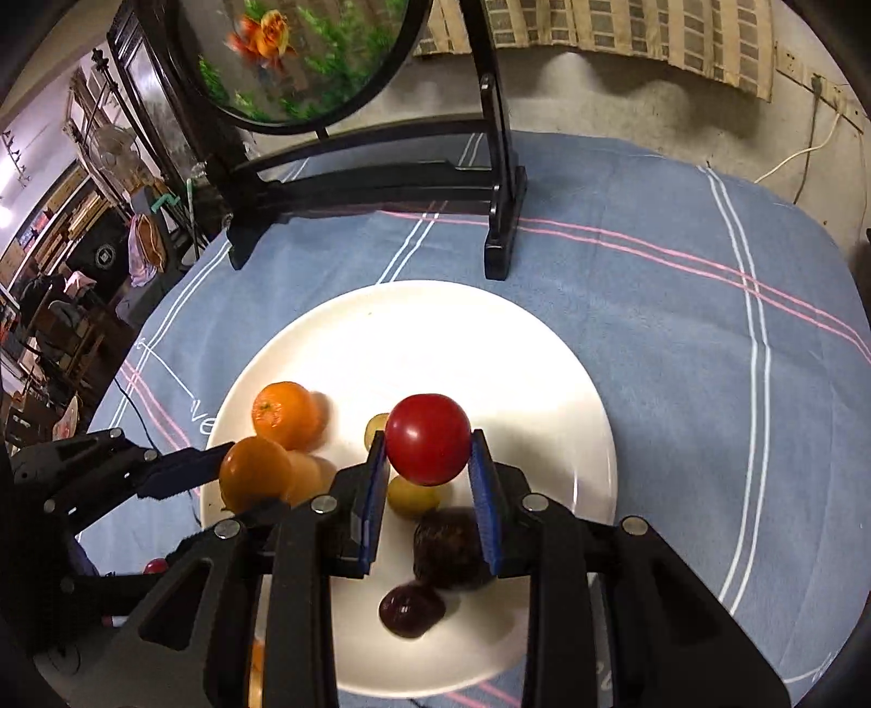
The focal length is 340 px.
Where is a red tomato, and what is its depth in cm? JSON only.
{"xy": [428, 433], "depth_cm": 10.5}
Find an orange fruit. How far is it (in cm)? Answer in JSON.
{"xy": [258, 470], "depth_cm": 12.6}
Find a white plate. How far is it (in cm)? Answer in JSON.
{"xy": [376, 345], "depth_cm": 23.2}
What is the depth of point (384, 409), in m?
0.210
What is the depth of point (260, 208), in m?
0.381
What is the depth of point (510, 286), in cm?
24.7
